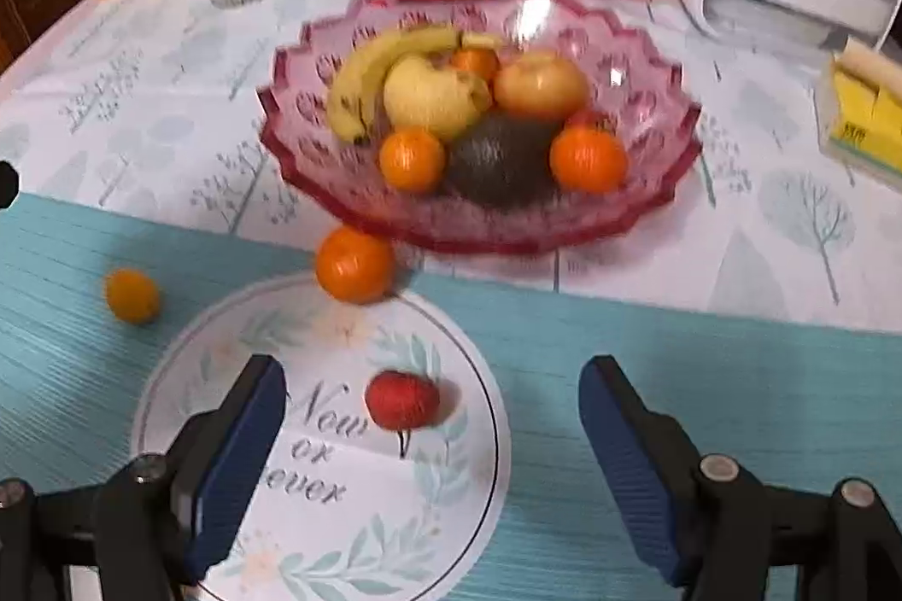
What length does the yellow pear at column 441, row 101 have? -> 0.066 meters.
Say the depth of the yellow pear at column 441, row 101. -> 0.317 meters.
How wide does the hand have to open to take the avocado at column 498, row 163? -> 0.060 meters.
What's the distance to the avocado at column 498, row 163 from the camera position? -> 0.296 meters.
How far are the avocado at column 498, row 163 and the yellow pear at column 441, row 101 from each other? -> 0.057 meters.
Distance of the banana at column 351, row 105 from the lens? -> 0.314 meters.
